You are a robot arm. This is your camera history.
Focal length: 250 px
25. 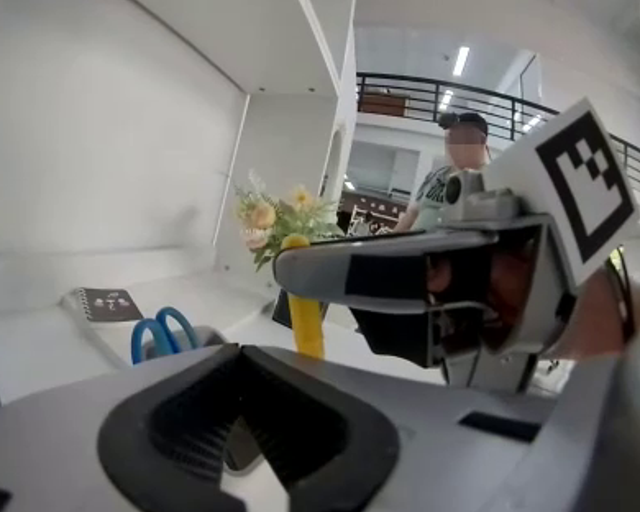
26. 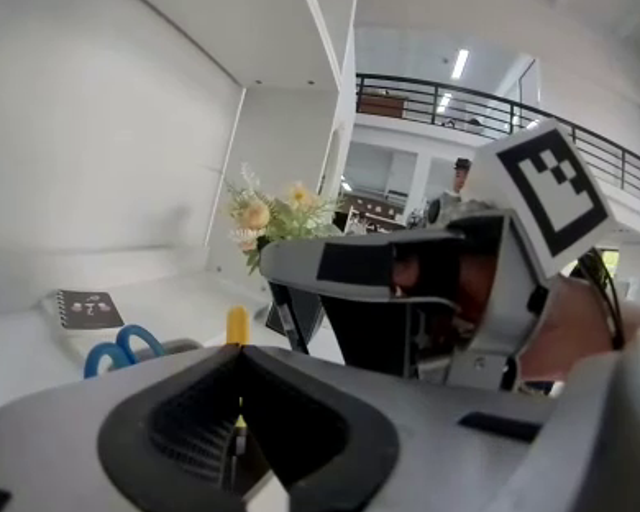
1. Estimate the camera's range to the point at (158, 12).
9.2 inches
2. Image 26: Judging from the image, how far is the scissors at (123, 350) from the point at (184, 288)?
15.2 inches
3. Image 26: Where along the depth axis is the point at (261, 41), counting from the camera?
13.2 inches
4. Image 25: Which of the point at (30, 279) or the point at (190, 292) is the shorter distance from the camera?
The point at (30, 279)
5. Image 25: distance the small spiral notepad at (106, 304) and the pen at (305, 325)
12.5 inches
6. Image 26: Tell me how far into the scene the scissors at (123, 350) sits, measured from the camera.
4.1 inches
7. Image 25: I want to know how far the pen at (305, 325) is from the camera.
6.0 inches
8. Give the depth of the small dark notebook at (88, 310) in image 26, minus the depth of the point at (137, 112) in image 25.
-2.3 inches
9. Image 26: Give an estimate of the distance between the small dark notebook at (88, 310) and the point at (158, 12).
19.7 inches
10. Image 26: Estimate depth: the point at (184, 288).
17.8 inches
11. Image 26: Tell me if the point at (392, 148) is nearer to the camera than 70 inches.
No
